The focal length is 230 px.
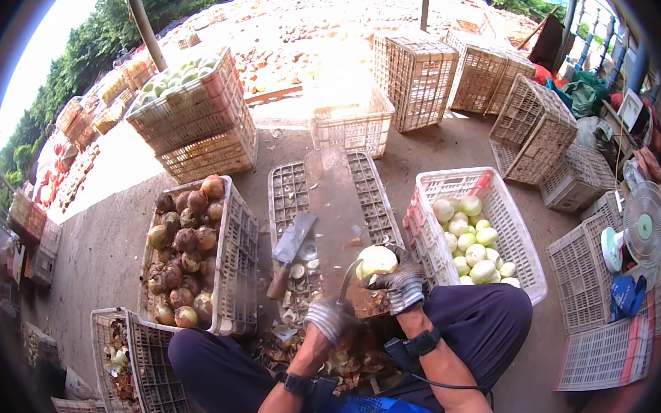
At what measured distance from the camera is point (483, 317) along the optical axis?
30.2cm

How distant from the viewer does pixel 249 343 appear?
66.5 centimetres

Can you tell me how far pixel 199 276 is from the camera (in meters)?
0.68

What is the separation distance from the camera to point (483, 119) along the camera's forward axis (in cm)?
130.7

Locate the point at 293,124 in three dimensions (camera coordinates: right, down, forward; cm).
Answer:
(-21.9, -49.4, 131.4)

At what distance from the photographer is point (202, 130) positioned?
0.88m

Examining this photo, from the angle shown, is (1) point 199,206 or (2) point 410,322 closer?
(2) point 410,322

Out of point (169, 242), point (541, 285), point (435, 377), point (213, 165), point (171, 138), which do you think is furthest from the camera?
point (213, 165)

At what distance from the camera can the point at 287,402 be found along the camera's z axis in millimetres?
279

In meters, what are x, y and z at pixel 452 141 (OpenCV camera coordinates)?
(0.686, -0.373, 1.148)

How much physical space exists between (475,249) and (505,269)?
0.15m

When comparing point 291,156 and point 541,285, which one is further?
point 291,156

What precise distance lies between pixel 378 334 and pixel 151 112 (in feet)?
4.03

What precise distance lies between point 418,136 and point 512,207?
71.3 centimetres

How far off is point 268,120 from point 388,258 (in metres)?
1.23

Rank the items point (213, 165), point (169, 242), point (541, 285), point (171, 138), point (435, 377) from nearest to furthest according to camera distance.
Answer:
1. point (435, 377)
2. point (541, 285)
3. point (169, 242)
4. point (171, 138)
5. point (213, 165)

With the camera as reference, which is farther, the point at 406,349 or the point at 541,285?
the point at 541,285

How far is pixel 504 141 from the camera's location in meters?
1.12

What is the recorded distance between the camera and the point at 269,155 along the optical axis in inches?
46.82

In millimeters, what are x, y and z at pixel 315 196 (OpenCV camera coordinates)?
(-44, -30, 670)

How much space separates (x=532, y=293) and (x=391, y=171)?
0.82 metres

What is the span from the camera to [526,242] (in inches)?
21.88

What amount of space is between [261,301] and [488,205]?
0.96 metres
